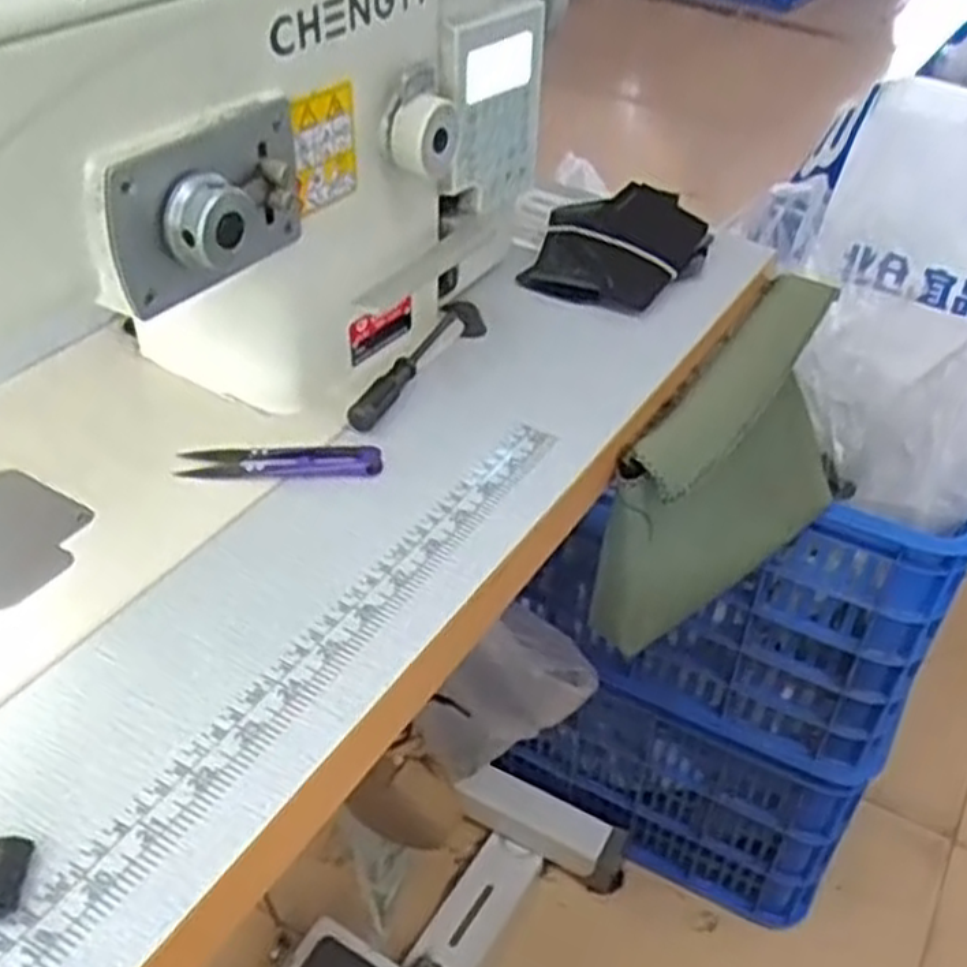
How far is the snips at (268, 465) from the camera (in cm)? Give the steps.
Endpoints: (181, 470), (383, 463)
Physical size ≈ 10.5 cm
Size in pixels = √((383 - 181)² + (470 - 463)²) = 202 px
Focal length ≈ 1000 px
Distance = focal length · physical size / size in pixels = 1000 · 10.5 / 202 = 52.0 cm
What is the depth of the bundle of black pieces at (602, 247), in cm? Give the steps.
Endpoints: (539, 248), (708, 247)
Physical size ≈ 11.5 cm
Size in pixels = √((708 - 539)² + (248 - 247)²) = 169 px
Distance = focal length · physical size / size in pixels = 1000 · 11.5 / 169 = 68.0 cm
